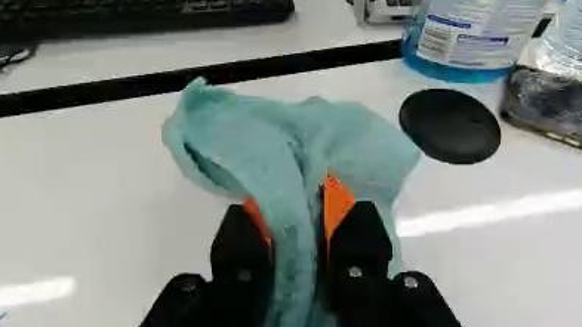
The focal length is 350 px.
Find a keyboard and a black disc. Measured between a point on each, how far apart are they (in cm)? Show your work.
Keyboard: pixel (8, 11), depth ≈ 38.1 cm
Black disc: pixel (452, 126), depth ≈ 32.3 cm
Gap across the image ≈ 47.4 cm
Depth gap = 38.1 - 32.3 = 5.8 cm
Straight-line distance = √(gap across the image² + depth gap²) = √(47.4² + 5.8²) = 47.8 cm
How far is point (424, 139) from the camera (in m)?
0.314
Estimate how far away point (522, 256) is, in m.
0.252
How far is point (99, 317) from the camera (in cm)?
22.9
